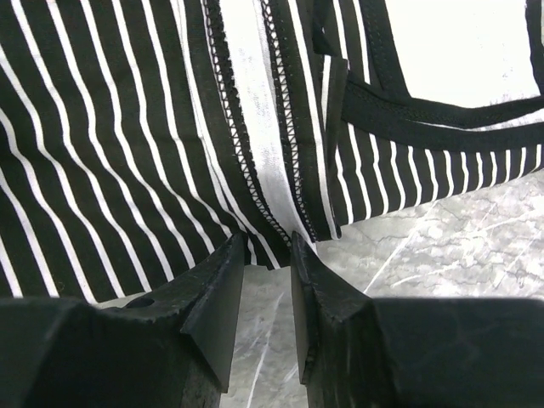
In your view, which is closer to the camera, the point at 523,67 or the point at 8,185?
the point at 8,185

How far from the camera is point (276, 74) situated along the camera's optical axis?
0.123 meters

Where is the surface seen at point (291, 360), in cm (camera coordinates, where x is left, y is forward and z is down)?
(-0.7, 17.6, 8.4)

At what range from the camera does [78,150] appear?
0.443 feet

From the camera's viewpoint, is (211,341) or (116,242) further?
(116,242)

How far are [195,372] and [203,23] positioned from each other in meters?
0.116

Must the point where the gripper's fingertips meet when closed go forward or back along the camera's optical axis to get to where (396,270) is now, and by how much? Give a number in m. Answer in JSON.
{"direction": "forward", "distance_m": 0.037}

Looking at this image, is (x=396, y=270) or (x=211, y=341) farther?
(x=396, y=270)

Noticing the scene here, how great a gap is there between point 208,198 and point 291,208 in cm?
3.7

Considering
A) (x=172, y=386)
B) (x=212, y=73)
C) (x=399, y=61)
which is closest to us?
(x=172, y=386)

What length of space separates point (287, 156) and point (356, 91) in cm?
5.6

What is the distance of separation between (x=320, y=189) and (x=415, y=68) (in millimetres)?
87

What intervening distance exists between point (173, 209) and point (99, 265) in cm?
4.0

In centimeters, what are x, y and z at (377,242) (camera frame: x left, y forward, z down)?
(-5.3, 18.0, 2.2)

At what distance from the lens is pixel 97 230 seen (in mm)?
143

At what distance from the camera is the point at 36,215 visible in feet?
0.447

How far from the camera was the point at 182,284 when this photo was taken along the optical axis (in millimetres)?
90

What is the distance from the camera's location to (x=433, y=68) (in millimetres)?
174

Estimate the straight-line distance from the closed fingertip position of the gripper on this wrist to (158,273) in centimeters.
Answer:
5.1

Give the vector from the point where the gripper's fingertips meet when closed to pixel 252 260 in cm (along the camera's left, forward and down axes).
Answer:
(0.7, 0.8, 0.9)

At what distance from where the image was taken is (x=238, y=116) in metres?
0.126

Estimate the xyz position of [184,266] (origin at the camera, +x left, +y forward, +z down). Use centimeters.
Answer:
(4.3, 15.2, 2.9)

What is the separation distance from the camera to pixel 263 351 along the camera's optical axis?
17.0 cm

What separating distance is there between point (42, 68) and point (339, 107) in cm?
11.9

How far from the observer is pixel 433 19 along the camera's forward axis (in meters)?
0.170

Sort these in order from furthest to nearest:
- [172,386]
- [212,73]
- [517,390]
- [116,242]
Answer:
[116,242], [212,73], [172,386], [517,390]

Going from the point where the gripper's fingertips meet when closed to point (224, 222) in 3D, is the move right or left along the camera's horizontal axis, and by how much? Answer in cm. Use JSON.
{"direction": "left", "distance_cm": 1.9}
